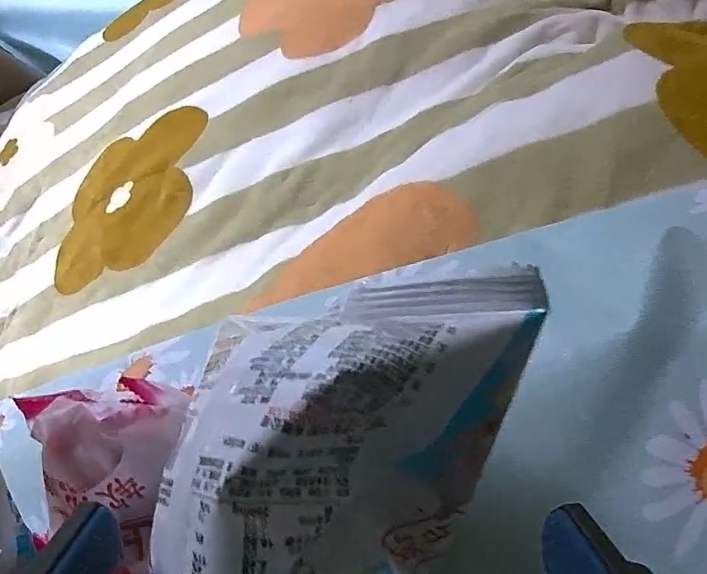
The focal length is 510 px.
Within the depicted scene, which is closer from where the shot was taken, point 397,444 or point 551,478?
point 397,444

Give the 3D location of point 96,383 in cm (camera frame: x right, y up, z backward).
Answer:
(-14.2, -4.9, -25.1)

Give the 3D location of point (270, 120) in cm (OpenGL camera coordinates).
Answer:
(-9.1, 19.2, -55.3)

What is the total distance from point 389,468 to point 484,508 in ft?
0.171

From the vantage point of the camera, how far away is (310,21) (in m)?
0.595

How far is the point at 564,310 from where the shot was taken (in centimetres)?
15.3

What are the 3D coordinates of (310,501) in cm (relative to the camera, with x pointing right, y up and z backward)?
(-0.9, -4.4, -9.8)

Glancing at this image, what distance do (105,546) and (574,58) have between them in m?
0.470

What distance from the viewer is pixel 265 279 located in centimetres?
42.9

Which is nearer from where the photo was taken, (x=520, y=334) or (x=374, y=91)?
(x=520, y=334)

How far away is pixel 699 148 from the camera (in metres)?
0.275

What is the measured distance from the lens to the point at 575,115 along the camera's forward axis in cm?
33.6

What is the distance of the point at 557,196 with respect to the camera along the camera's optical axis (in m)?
0.309

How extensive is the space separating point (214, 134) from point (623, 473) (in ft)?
1.891

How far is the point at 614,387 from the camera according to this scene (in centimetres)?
13.6

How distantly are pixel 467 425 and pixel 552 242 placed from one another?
93mm

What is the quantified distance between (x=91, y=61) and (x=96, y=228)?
0.482 m

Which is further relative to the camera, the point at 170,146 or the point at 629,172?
the point at 170,146

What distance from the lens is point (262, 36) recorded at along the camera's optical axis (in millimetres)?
627

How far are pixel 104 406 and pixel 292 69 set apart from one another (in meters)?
0.517

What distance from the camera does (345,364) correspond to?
0.324ft

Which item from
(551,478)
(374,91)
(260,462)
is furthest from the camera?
(374,91)

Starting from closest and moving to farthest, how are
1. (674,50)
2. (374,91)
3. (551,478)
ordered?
(551,478) < (674,50) < (374,91)
